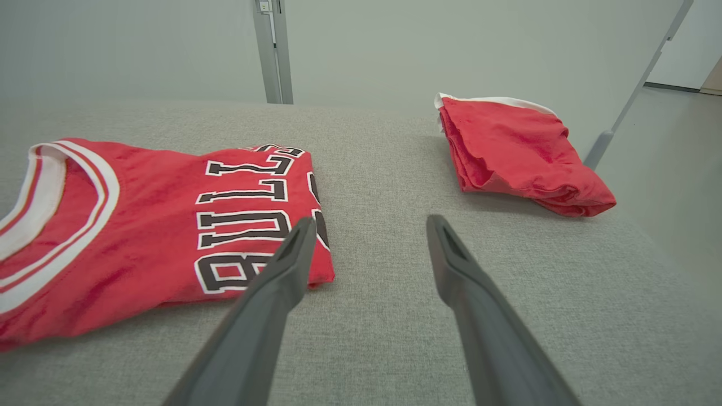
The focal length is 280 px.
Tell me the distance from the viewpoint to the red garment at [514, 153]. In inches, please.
11.0 inches
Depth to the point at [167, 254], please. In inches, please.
6.9 inches
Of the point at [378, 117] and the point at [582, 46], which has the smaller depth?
the point at [378, 117]
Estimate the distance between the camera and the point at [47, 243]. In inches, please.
6.7 inches
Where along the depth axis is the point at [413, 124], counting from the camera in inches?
16.4 inches
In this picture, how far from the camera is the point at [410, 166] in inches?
12.4 inches
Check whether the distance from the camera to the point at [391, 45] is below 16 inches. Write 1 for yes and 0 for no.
0
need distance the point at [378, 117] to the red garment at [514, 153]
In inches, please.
8.4 inches
